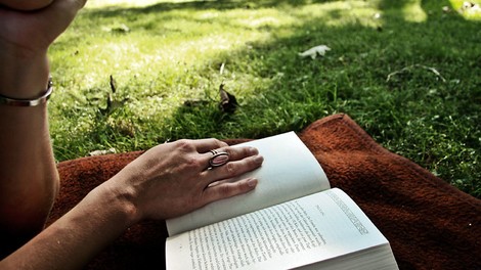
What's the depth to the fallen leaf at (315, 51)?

236 cm.

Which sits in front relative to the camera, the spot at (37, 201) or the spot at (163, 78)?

The spot at (37, 201).

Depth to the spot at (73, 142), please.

187 cm.

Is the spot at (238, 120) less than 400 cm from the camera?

Yes.

